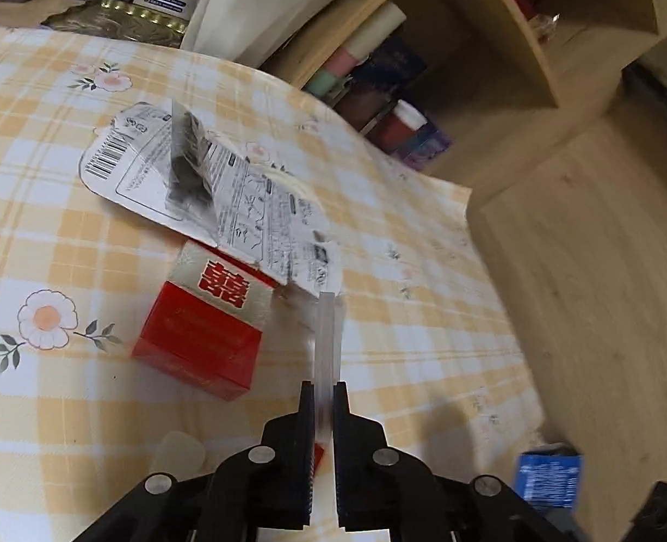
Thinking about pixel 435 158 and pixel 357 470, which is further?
pixel 435 158

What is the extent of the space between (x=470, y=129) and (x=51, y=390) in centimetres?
80.0

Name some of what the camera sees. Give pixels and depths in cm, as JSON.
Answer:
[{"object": "red cigarette pack", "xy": [201, 333], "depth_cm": 13.8}, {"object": "flattened white printed card pack", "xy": [192, 182], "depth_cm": 15.8}, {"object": "small pale scrap", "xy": [178, 452], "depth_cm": 12.0}]

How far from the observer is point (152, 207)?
138 mm

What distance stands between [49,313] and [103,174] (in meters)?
0.070

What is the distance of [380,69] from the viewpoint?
2.217ft

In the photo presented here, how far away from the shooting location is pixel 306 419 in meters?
0.090

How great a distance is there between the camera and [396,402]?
0.774ft

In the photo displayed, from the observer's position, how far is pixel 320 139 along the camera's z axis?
0.410 metres

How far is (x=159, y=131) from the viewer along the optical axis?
0.524ft

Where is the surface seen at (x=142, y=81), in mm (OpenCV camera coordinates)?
(-176, -185, 241)

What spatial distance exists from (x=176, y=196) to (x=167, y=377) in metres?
0.087

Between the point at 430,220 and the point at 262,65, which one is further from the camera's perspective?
the point at 430,220

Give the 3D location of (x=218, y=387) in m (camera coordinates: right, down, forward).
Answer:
(-0.053, 0.053, 0.141)

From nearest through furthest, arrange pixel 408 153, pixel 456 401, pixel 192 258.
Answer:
pixel 192 258 → pixel 456 401 → pixel 408 153

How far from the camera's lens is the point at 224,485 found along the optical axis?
60mm

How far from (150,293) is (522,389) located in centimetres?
52.9

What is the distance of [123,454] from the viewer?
103 millimetres
